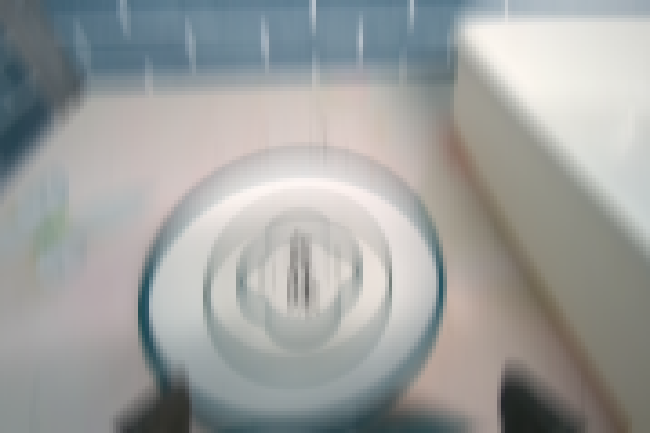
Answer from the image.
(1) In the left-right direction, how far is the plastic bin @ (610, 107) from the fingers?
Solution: 11.6 inches to the right
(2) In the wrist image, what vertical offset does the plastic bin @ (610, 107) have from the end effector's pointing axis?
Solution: 0.9 inches up
